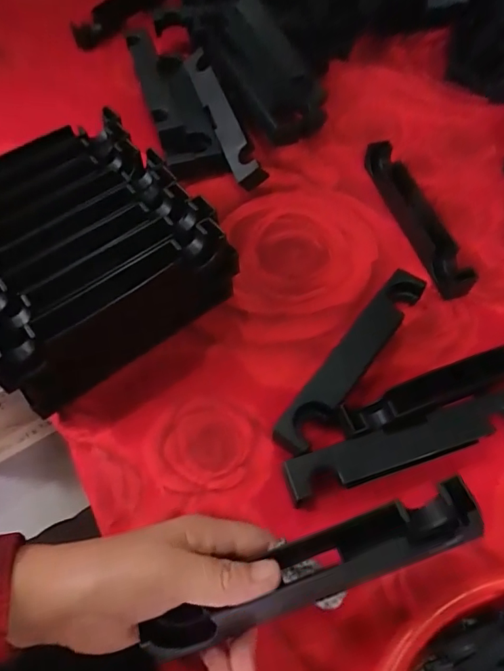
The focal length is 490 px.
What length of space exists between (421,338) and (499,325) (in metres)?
0.080

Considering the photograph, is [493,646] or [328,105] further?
[328,105]

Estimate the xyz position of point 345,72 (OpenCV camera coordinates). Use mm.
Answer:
(127, -357, 665)

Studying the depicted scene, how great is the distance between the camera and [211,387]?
411 mm

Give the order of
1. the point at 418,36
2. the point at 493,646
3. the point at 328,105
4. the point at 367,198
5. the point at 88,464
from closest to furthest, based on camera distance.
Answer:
1. the point at 493,646
2. the point at 88,464
3. the point at 367,198
4. the point at 328,105
5. the point at 418,36

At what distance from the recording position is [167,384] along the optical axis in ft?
1.354

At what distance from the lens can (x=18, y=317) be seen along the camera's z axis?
363 mm

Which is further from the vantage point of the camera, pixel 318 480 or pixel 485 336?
pixel 485 336

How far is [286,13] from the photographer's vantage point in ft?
2.173

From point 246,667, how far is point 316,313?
281 millimetres

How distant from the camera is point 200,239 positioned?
15.86 inches

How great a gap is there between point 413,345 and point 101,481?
0.283 metres

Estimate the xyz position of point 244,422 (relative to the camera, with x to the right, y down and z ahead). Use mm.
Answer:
(-6, 70, 399)

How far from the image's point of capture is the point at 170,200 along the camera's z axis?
0.417m

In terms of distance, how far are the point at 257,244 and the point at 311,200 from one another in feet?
0.296

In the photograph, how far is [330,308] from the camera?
462mm

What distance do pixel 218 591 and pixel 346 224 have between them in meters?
0.382

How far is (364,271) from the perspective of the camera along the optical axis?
19.21 inches

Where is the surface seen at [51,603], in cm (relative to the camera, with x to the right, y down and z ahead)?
(-10.3, 13.8, 25.7)

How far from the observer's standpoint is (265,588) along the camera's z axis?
26.6 cm

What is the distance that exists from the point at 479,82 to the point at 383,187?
225mm

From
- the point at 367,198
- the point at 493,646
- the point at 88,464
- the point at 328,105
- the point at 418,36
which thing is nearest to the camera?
the point at 493,646

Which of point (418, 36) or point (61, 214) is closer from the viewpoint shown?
point (61, 214)
